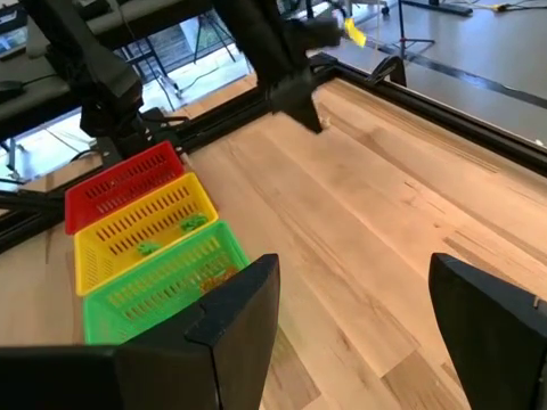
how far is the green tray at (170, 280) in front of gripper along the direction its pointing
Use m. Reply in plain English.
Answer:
To be level with the green tray at (170, 280), the gripper must still advance 0.233 meters.
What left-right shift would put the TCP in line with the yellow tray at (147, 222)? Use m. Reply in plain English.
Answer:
For the fingers to line up with the yellow tray at (147, 222), the hand should shift 0.233 meters left.
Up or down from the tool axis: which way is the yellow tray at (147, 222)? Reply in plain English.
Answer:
In gripper coordinates, the vertical direction toward the yellow tray at (147, 222) is down.
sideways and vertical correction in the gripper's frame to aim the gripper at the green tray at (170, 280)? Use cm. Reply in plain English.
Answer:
The in-plane displacement from the gripper axis to the green tray at (170, 280) amounts to 17.2 centimeters left and 15.3 centimeters down.
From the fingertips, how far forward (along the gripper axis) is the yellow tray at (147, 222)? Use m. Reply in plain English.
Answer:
Along where the gripper points, the separation between its tips and the yellow tray at (147, 222) is 0.325 meters.
